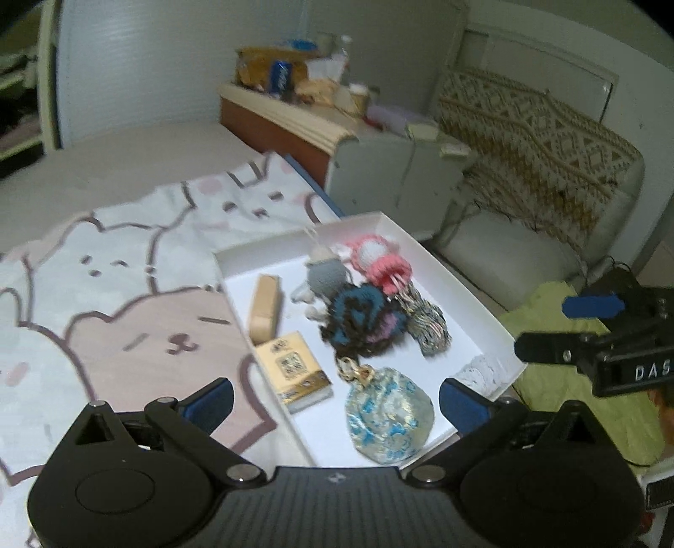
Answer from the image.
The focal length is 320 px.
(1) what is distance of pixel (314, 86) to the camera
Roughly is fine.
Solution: ~72 cm
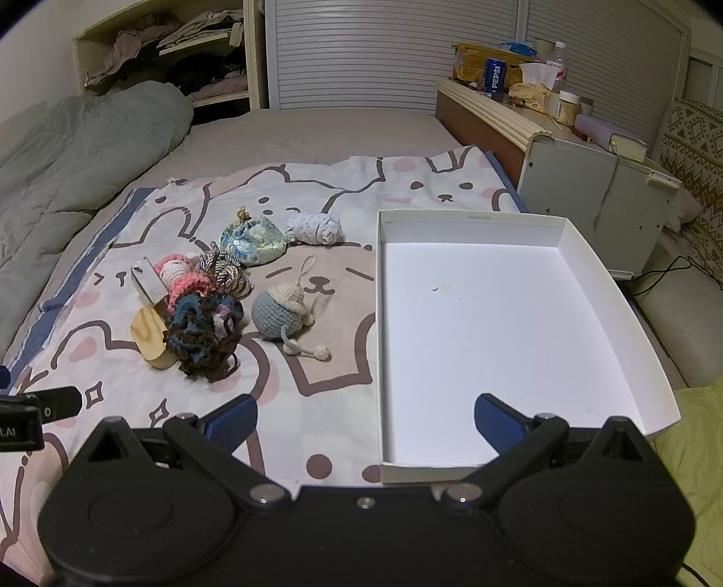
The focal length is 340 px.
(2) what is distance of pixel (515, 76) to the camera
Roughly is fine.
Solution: ~69 cm
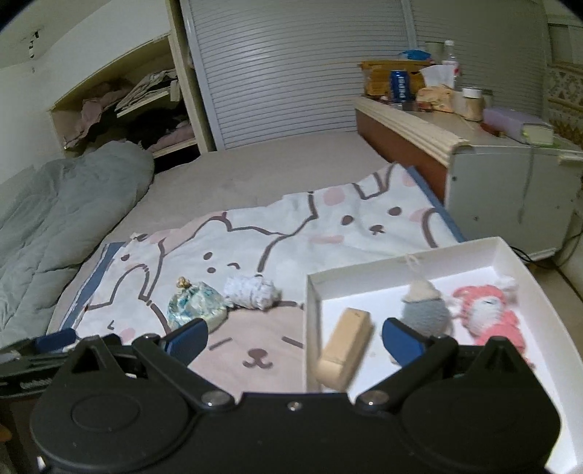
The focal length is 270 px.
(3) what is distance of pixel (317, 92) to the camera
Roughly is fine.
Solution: ~97 cm
